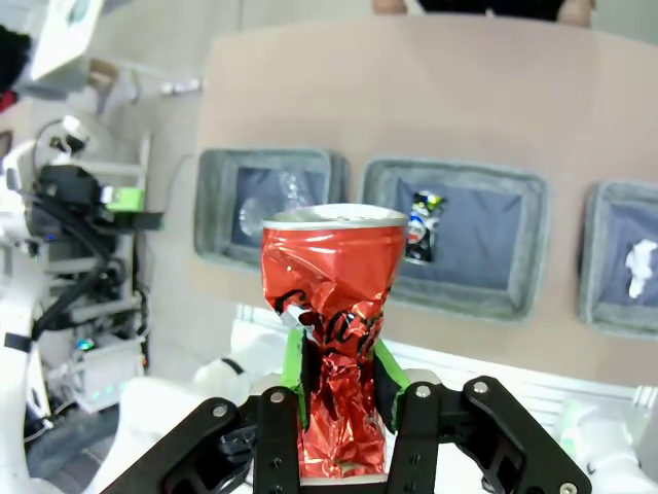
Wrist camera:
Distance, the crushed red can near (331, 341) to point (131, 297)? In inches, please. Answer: 93.5
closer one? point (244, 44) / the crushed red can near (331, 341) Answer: crushed red can near (331, 341)
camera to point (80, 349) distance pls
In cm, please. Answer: 198.5
